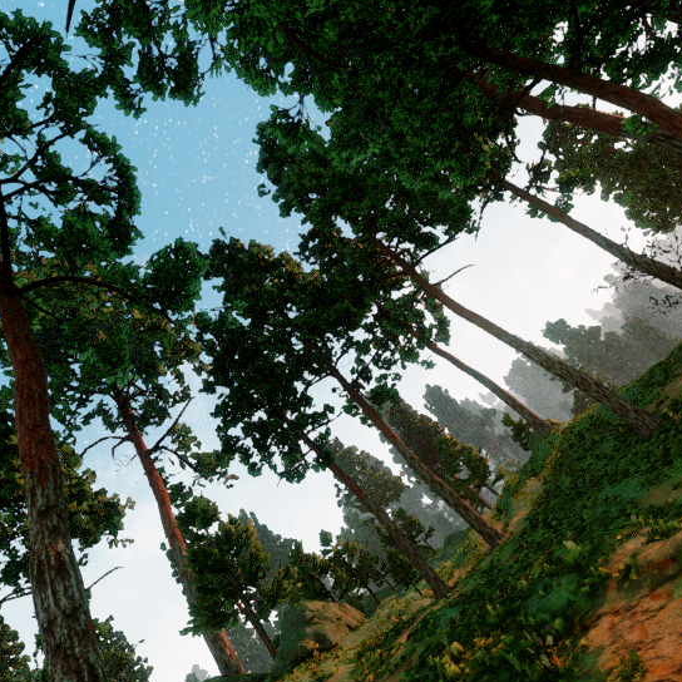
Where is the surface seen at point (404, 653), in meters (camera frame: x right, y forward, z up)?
(2.11, 13.36, -10.67)

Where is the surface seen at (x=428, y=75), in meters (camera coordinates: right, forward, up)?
(2.67, 13.18, 8.30)

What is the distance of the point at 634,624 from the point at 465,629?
534cm

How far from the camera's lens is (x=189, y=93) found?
44.6 feet

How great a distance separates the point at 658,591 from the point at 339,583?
31200 millimetres

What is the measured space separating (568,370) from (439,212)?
11.7 meters

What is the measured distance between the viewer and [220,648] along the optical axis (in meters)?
29.5

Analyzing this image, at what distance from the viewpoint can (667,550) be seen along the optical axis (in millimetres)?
8529

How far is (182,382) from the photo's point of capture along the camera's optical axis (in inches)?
2088

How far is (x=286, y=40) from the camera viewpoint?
1472 cm

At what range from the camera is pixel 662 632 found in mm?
6824

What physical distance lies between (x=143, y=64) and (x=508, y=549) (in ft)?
75.2

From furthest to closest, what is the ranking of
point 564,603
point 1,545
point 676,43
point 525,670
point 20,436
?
point 1,545 > point 676,43 > point 564,603 > point 525,670 > point 20,436

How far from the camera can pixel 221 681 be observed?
2738cm

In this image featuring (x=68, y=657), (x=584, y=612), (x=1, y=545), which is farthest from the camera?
(x=1, y=545)

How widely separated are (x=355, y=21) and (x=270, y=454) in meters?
22.5

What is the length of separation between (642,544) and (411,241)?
21525 mm

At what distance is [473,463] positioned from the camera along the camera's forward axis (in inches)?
1814

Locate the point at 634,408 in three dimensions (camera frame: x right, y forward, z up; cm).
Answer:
(1292, 1844, -301)

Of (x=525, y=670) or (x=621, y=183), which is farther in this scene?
(x=621, y=183)

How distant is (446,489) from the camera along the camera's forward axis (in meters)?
23.0

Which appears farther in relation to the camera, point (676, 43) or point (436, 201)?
point (436, 201)

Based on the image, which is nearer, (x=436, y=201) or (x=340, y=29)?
(x=340, y=29)
